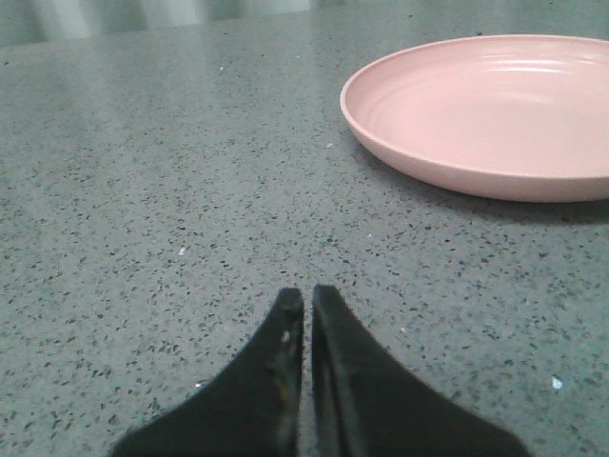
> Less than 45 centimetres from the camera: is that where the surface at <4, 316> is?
Yes.
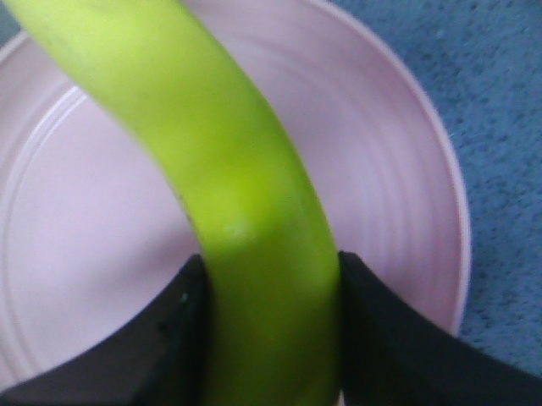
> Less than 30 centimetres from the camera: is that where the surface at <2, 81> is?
Yes.
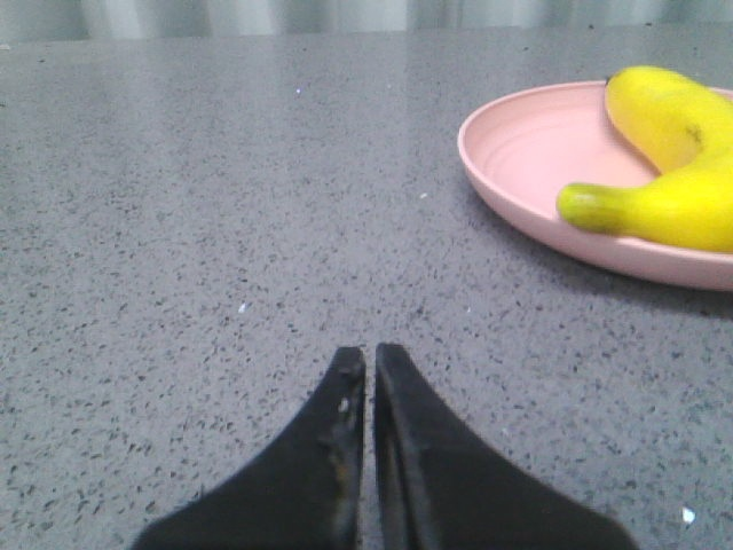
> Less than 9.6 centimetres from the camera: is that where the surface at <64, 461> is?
No.
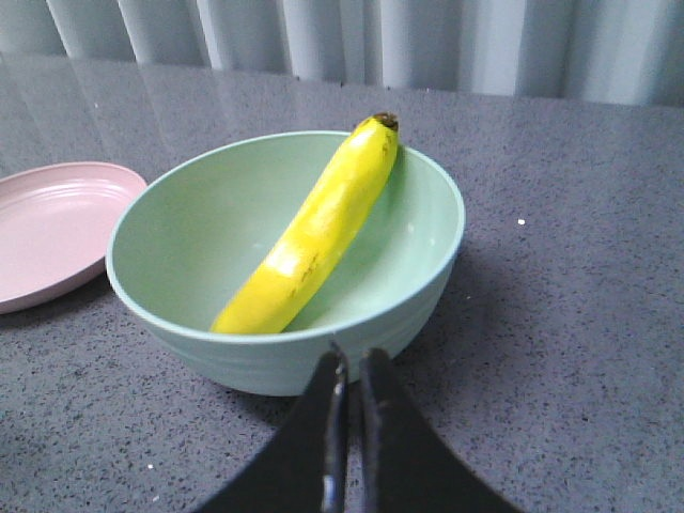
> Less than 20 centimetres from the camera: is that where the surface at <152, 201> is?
No.
